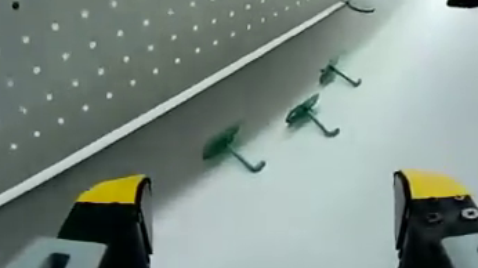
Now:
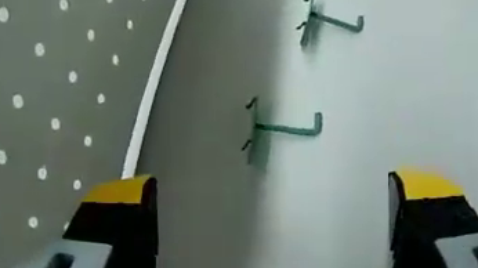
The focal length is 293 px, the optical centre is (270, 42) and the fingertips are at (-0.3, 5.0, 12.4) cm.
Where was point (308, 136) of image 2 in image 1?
[250, 170]
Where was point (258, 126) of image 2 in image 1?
[227, 146]
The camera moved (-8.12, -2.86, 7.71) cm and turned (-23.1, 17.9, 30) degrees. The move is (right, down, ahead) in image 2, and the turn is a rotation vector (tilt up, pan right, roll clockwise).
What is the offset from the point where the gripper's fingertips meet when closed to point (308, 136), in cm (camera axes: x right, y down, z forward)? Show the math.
Same point in image 1: (250, 170)
Lens distortion: small
With the camera's turn undone = (250, 170) rotated by (23.1, -17.9, -30) degrees = (198, 68)
Shift in x = 198 − 308 = -110 px
Pixels from centre = 198 − 270 = -72 px
Depth = (focal length × move right − pixels from centre × move ahead) ÷ shift = (293 × (-8.12) − (-72) × 7.71) ÷ (-110) = (-2379.16 − (-555.12)) ÷ (-110) = -1824.04 ÷ (-110) = 16.6 cm
Right of the camera ≈ 2.3 cm
Down from the camera ≈ 5.5 cm
From the fingertips = (right, down, depth) − fingertips = (2.3, 5.5, 16.6) − (-0.3, 5.0, 12.4) = (2.6, 0.5, 4.2) cm
Between the fingers? no
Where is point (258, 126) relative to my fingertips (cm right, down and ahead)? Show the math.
Same point in image 1: (227, 146)
Lens distortion: small
With the camera's turn undone = (227, 146) rotated by (23.1, -17.9, -30) degrees = (166, 62)
Shift in x = 166 − 258 = -92 px
Pixels from centre = 166 − 270 = -104 px
Depth = (focal length × move right − pixels from centre × move ahead) ÷ shift = (293 × (-8.12) − (-104) × 7.71) ÷ (-92) = (-2379.16 − (-801.84)) ÷ (-92) = -1577.32 ÷ (-92) = 17.1 cm
Right of the camera ≈ -0.7 cm
Down from the camera ≈ 5.1 cm
From the fingertips = (right, down, depth) − fingertips = (-0.7, 5.1, 17.1) − (-0.3, 5.0, 12.4) = (-0.4, 0.1, 4.7) cm
Between the fingers? no
